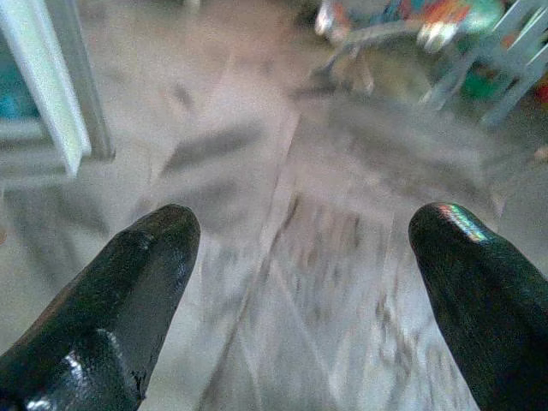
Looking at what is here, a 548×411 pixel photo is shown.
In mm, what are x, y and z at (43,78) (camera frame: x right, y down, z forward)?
(-303, -164, 451)

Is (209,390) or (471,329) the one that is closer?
(471,329)

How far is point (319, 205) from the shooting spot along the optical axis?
1.04m

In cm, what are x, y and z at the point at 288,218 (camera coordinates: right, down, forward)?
(3.9, 4.4, 98.2)

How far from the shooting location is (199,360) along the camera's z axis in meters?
0.74

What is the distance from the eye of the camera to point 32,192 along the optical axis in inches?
34.63

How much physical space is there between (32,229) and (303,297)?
0.68m

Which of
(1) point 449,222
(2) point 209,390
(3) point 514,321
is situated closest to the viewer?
(3) point 514,321

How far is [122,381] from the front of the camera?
0.06 m

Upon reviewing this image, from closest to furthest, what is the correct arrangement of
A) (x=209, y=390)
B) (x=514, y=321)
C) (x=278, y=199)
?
1. (x=514, y=321)
2. (x=209, y=390)
3. (x=278, y=199)

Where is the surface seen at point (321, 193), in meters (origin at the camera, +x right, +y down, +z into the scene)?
(0.145, -0.029, 1.065)

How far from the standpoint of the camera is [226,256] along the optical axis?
87.5 cm

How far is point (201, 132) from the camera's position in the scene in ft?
3.57

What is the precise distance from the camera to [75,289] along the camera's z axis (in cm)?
6.1

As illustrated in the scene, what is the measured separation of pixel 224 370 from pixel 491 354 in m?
0.76

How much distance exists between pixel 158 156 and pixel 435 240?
3.254 feet

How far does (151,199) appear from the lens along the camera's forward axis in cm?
91.2

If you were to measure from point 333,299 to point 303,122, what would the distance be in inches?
25.40

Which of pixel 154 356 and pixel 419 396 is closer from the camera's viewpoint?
pixel 154 356

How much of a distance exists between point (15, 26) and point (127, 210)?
54.7cm

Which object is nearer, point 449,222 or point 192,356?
point 449,222

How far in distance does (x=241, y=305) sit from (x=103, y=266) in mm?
790

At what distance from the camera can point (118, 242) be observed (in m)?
0.07
